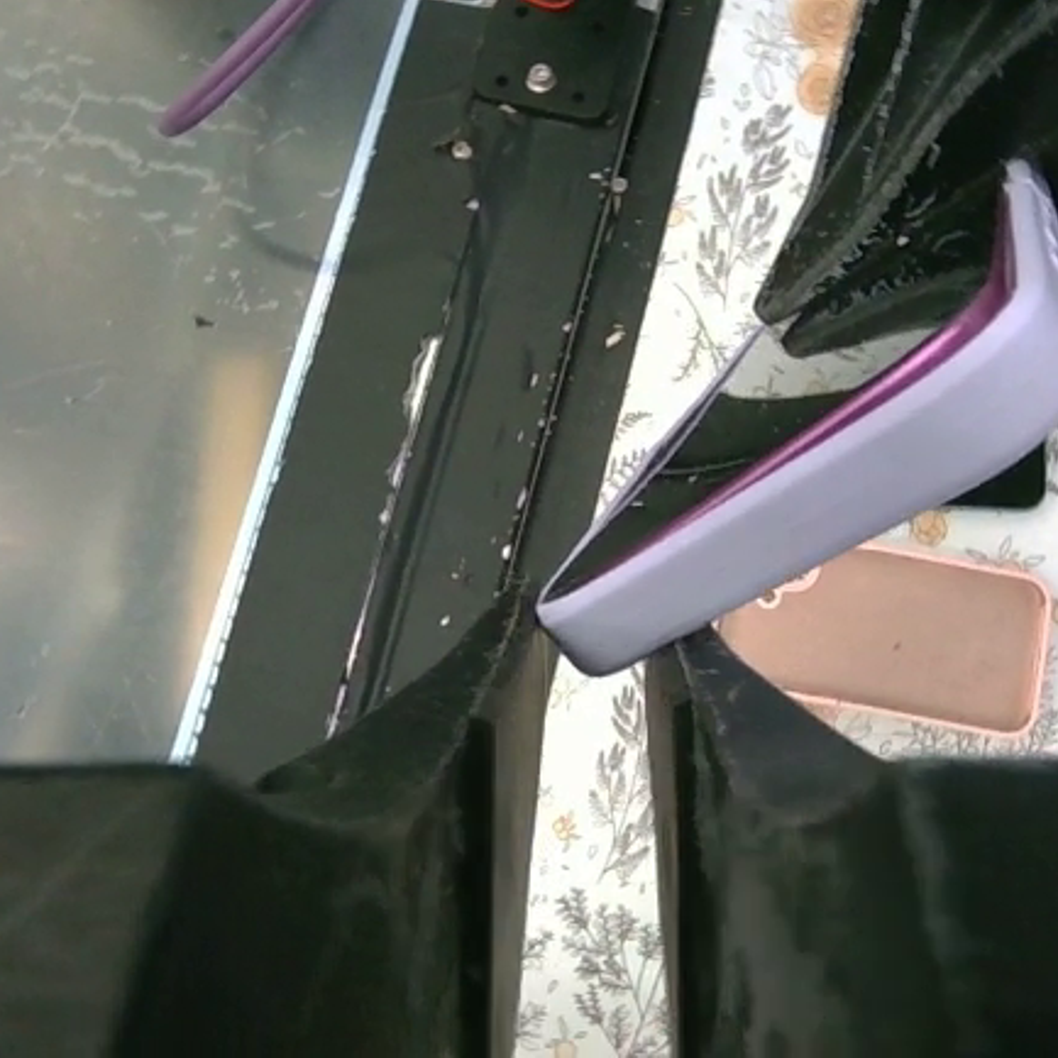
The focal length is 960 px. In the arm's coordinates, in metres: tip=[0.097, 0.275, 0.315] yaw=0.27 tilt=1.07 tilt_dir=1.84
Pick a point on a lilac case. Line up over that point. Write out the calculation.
Lilac case: pixel (949, 416)
Spot straight below the gripper: (587, 606)
Error right in the image ≈ 0.041 m
Error up in the image ≈ 0.017 m
Image right, in the arm's axes = (cos(yaw), sin(yaw)) = (cos(0.27), sin(0.27)) = (0.964, 0.267)
Image up, in the arm's axes = (-sin(yaw), cos(yaw)) = (-0.267, 0.964)
Move = error right * image right + error up * image up = 0.041 * (0.964, 0.267) + 0.017 * (-0.267, 0.964) = (0.035, 0.027) m
New position = tip + move = (0.097, 0.275) + (0.035, 0.027) = (0.132, 0.302) m
Distance to move = sqrt(0.035^2 + 0.027^2) = 0.044 m
Lined up to begin with (within 0.02 m)? 0.044 >= 0.02, so no
